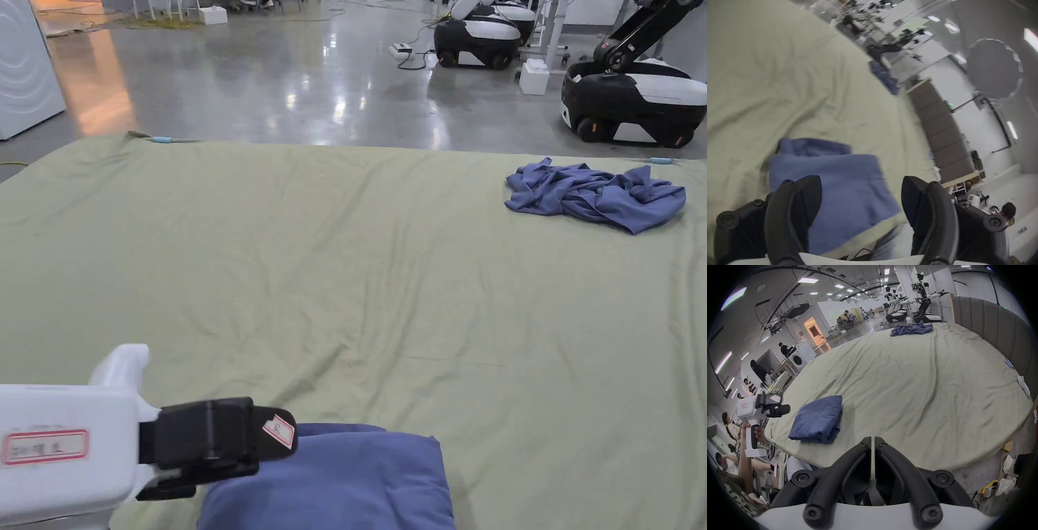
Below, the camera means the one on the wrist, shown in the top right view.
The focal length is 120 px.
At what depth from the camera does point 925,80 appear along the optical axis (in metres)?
1.337

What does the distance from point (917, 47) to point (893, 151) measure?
374.6 centimetres

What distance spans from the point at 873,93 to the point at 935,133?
2.847 feet

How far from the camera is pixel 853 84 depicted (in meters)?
0.466

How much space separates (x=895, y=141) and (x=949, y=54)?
3035mm

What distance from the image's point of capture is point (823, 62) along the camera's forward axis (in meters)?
0.366

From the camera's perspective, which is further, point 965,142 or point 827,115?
point 965,142

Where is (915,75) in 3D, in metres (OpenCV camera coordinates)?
(1.113, -1.442, 2.758)

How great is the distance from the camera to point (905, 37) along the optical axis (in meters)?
2.084

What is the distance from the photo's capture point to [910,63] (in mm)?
2936

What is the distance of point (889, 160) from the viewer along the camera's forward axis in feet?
1.366

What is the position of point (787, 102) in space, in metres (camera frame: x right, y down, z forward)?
(-0.174, -0.059, 0.205)

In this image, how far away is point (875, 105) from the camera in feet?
1.732

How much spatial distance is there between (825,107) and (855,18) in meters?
4.118

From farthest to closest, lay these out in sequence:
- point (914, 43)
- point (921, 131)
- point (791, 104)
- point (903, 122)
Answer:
point (914, 43)
point (921, 131)
point (903, 122)
point (791, 104)

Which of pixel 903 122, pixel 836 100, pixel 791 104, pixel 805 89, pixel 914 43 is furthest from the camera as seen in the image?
pixel 914 43

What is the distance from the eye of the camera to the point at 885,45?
7.490 feet

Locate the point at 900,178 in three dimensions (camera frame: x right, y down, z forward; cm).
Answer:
(10.7, 17.3, 42.5)

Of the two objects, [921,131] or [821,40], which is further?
[921,131]

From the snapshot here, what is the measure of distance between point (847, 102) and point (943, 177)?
112.7cm

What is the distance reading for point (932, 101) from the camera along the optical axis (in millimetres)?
1224

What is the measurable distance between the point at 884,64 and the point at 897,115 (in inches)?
87.50

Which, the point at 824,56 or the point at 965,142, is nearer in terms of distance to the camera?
the point at 824,56
